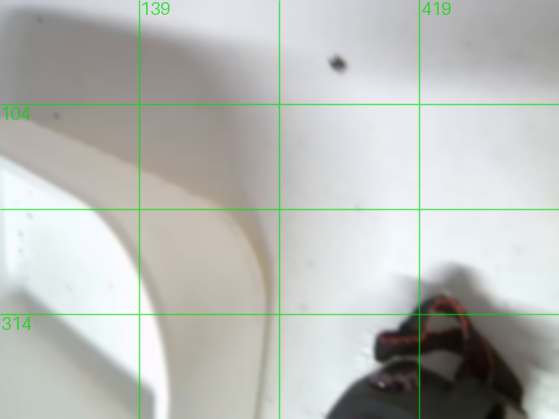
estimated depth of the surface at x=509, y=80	5.5in.
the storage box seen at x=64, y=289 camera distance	12.3in.
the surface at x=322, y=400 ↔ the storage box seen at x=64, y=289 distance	7.2in.
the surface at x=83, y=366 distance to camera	11.7in.
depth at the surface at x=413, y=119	6.3in.
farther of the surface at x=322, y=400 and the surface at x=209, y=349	The surface at x=322, y=400.
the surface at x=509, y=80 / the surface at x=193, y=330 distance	4.8in.
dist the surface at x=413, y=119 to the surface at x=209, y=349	4.0in.
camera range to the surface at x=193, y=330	6.6in.
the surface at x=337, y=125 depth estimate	7.0in.
